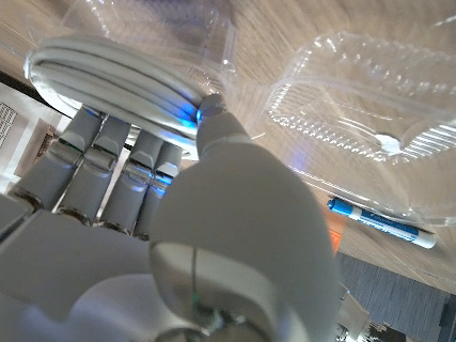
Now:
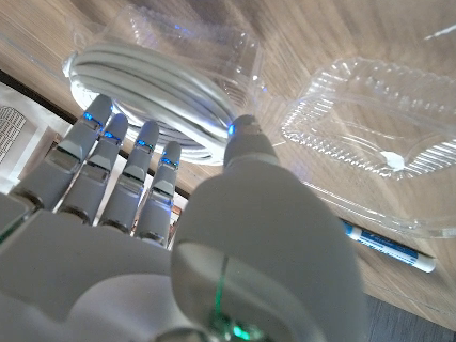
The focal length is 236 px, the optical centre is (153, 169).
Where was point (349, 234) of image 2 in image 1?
[349, 214]
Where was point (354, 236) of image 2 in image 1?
[353, 216]
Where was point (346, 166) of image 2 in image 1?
[343, 150]
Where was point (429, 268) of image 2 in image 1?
[430, 245]
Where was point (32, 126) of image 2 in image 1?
[23, 120]
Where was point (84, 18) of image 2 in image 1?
[59, 9]
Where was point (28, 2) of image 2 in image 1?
out of view
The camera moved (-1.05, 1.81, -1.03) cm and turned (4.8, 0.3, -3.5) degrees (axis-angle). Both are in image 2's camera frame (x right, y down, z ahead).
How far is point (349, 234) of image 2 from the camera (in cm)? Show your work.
In image 1: (349, 214)
Lens distortion: small, but non-square pixels can throw off triangulation
Estimated depth ≈ 35.1 cm
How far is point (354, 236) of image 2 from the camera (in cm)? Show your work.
In image 1: (353, 216)
Lens distortion: small, but non-square pixels can throw off triangulation
Estimated depth ≈ 34.8 cm
